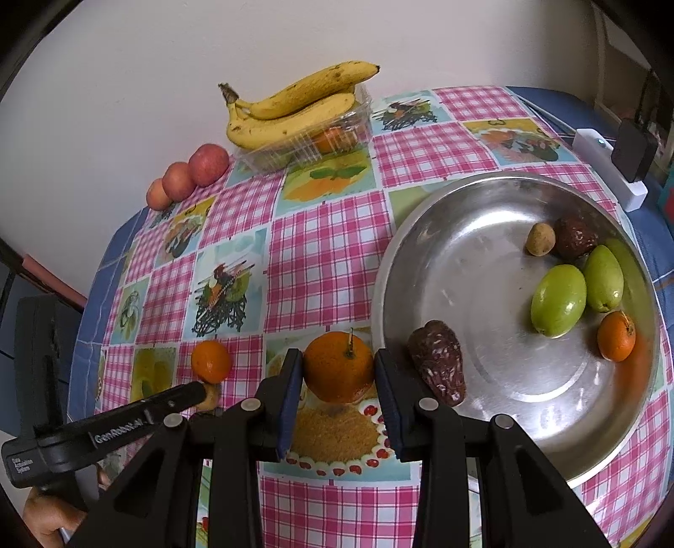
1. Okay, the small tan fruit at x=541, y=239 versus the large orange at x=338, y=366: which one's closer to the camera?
The large orange.
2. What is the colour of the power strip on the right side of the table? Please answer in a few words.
White
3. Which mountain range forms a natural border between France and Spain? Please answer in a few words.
The Pyrenees
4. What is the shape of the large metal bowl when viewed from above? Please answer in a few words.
Round
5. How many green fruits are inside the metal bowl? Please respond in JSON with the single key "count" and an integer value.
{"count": 2}
